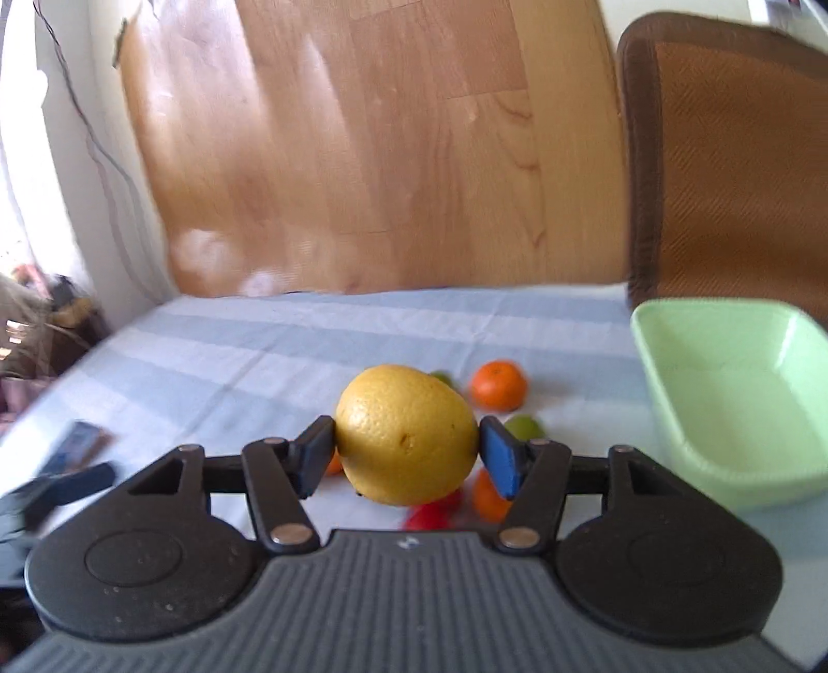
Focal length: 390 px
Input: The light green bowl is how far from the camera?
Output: Approx. 0.194 m
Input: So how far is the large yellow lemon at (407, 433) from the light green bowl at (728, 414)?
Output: Approx. 0.242 m
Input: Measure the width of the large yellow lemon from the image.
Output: Approx. 0.047 m
